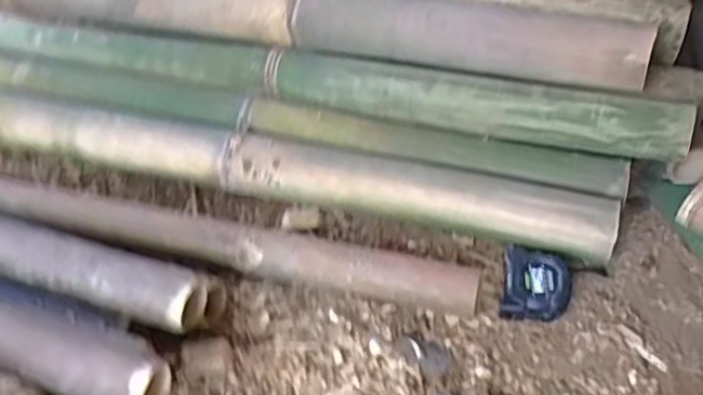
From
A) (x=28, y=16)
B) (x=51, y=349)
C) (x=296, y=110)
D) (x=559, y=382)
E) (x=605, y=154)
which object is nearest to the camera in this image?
(x=51, y=349)

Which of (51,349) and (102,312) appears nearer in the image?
(51,349)

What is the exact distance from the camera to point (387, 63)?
940mm

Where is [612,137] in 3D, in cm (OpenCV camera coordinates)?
(32.0, -7.3, 84.2)

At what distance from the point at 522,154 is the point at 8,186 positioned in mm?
651

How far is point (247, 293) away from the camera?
83.6 cm

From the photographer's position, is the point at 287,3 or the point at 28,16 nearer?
the point at 287,3

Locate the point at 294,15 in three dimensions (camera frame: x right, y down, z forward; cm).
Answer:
(-7.2, -23.7, 94.9)

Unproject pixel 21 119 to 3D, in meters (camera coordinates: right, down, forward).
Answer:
(-0.443, -0.103, 0.994)

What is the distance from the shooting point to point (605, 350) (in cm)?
76.8

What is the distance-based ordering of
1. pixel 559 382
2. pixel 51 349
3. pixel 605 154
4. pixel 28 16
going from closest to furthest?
1. pixel 51 349
2. pixel 559 382
3. pixel 605 154
4. pixel 28 16

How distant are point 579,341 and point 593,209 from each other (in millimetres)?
162

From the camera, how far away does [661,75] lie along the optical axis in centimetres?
88.9

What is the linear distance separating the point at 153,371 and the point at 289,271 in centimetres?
22.1

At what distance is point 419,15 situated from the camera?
89.7cm

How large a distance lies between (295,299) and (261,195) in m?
0.172

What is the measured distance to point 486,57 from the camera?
0.890m

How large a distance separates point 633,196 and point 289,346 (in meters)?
0.533

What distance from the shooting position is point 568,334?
78.7cm

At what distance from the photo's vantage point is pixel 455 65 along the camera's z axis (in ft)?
3.017

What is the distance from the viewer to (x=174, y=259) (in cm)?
86.0

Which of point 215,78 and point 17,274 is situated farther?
point 215,78

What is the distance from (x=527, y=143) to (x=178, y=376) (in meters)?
0.507
